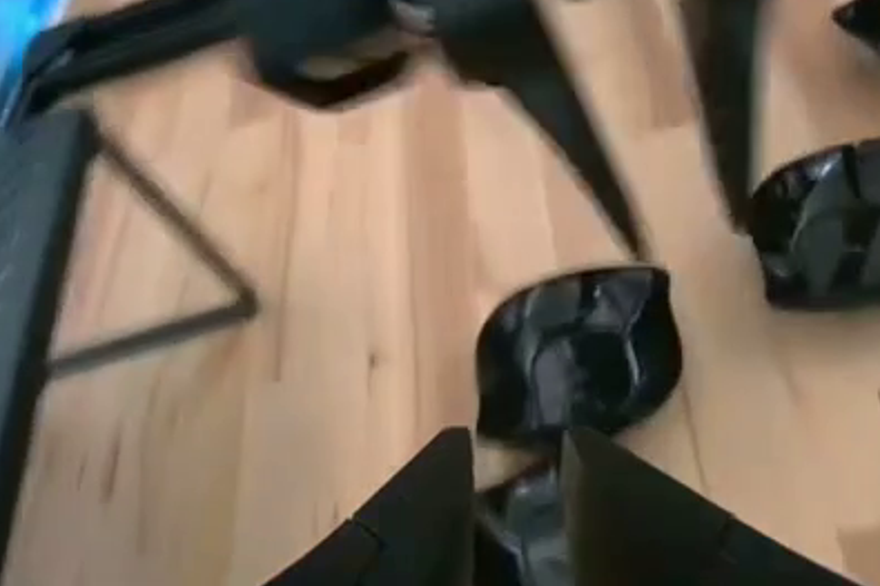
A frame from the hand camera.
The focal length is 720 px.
Estimate the distance between the fingertips and the glossy black mini plate at (867, 223).
[a] 1.3 inches
[b] 10.6 inches
[c] 2.6 inches
[d] 5.3 inches
b
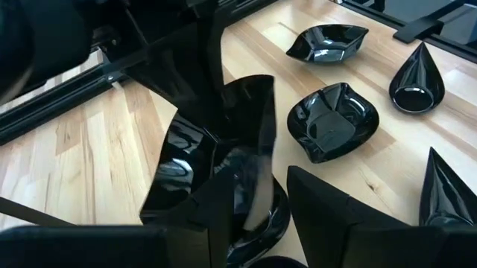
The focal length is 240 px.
Estimate the distance between the fingertips and the squarish black plate at (333, 118).
[a] 14.7 inches
[b] 7.1 inches
b
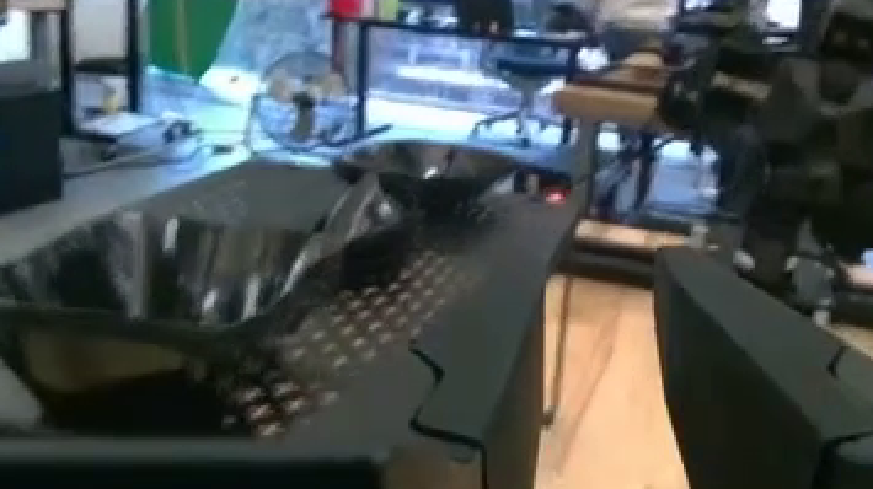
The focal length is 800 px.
Estimate the distance between the fingertips and the black dish at (436, 175).
[a] 6.7 inches
[b] 9.5 inches
[c] 13.5 inches
c
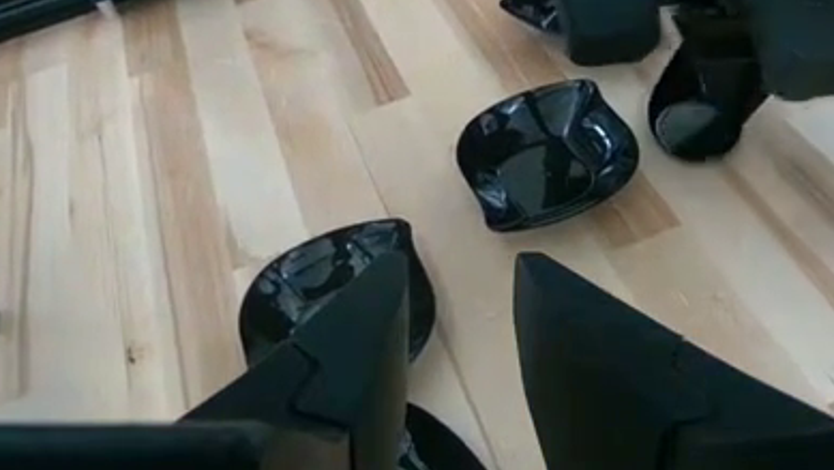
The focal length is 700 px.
Estimate the distance between the fingertips and the glossy black mini plate at (547, 147).
[a] 21.1 inches
[b] 10.3 inches
b
